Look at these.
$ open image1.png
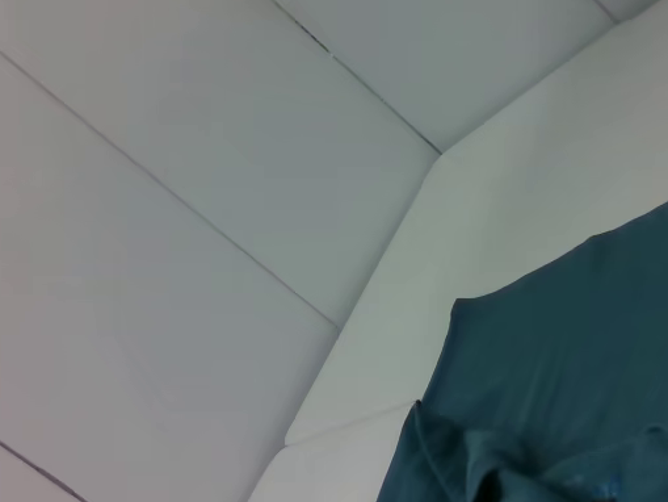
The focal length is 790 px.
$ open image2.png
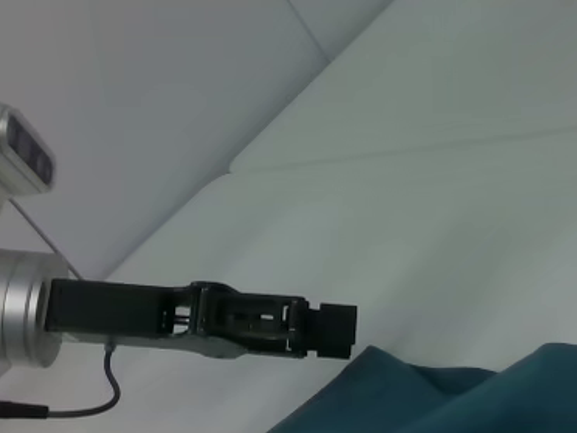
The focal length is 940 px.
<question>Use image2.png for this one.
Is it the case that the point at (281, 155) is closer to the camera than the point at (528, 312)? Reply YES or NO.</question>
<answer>NO</answer>
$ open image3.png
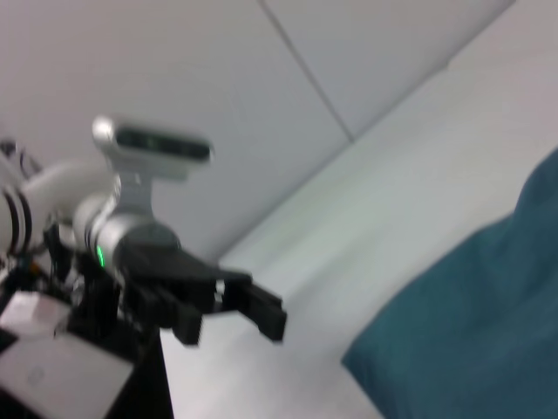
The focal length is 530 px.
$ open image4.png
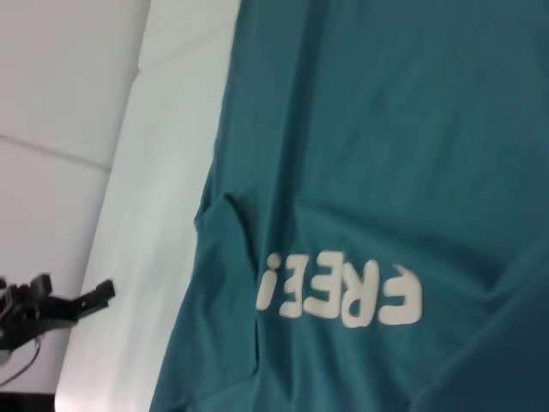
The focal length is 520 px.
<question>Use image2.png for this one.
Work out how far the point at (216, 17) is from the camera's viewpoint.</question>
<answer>1.021 m</answer>
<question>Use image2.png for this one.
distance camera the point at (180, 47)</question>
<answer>1.002 m</answer>
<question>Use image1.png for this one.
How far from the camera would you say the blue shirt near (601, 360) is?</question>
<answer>0.564 m</answer>
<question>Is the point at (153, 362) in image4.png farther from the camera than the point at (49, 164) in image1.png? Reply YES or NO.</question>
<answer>NO</answer>
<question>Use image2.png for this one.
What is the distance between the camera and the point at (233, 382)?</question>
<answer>0.609 m</answer>
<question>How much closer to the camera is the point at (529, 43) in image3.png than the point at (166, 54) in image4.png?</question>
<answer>0.130 m</answer>
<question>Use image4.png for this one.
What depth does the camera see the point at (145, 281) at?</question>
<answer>0.704 m</answer>
